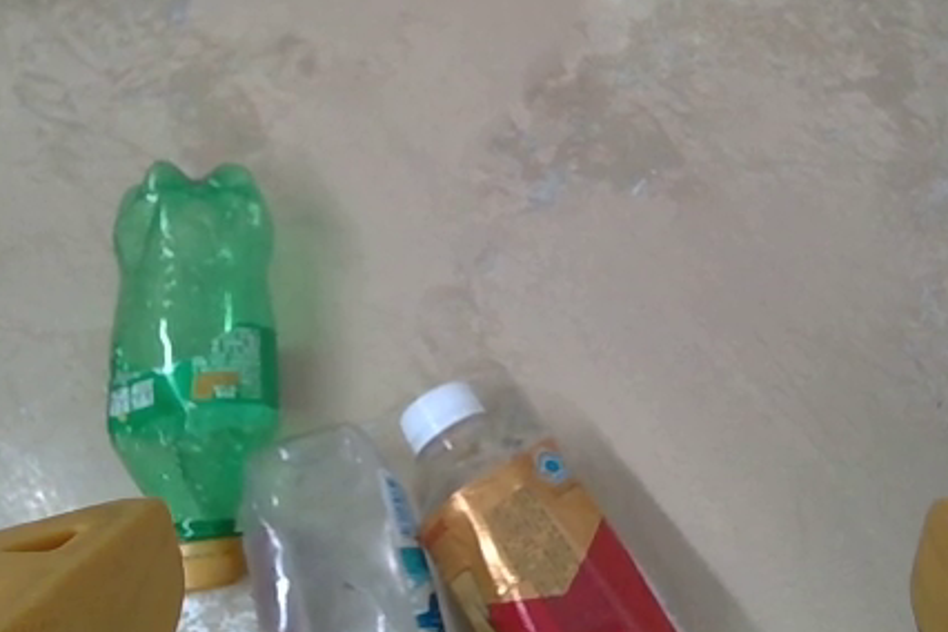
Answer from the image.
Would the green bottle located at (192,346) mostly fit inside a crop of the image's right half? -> no
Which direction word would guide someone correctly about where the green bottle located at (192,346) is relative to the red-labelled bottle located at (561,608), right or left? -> left
